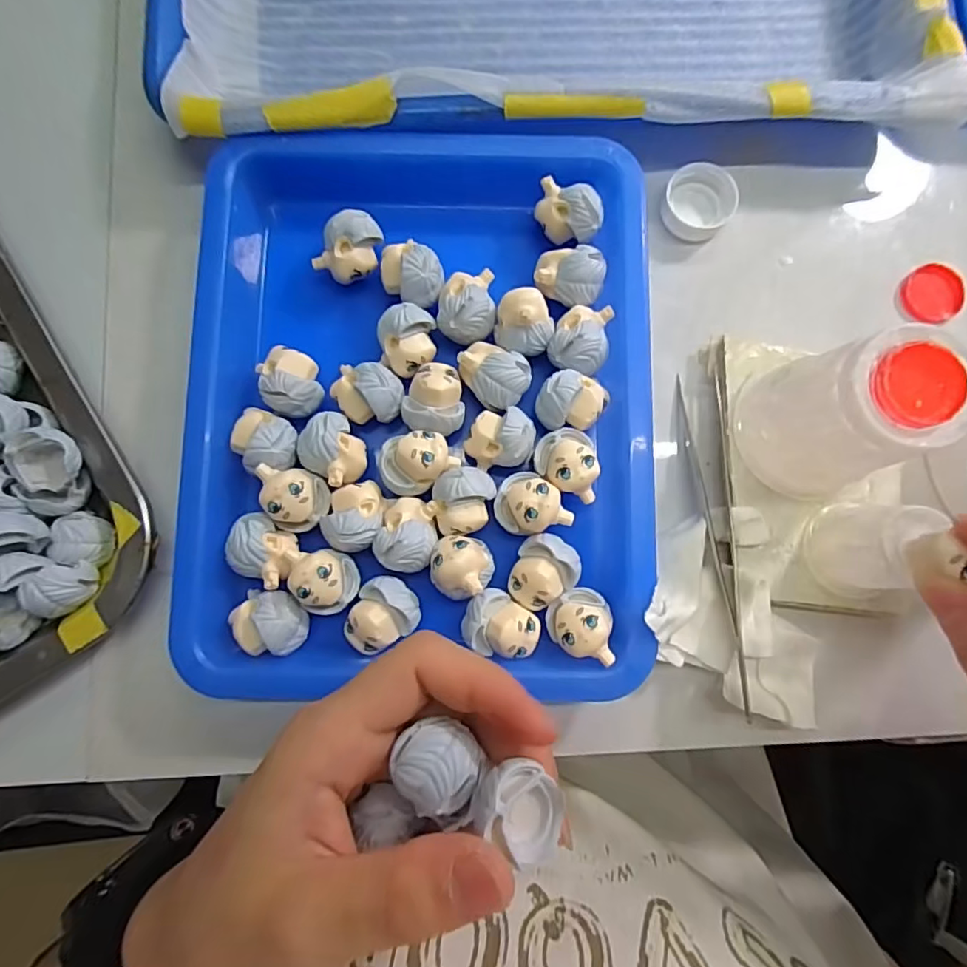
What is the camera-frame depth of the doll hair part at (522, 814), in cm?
13.6
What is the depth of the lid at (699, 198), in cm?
24.2
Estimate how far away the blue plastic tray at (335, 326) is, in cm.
21.7
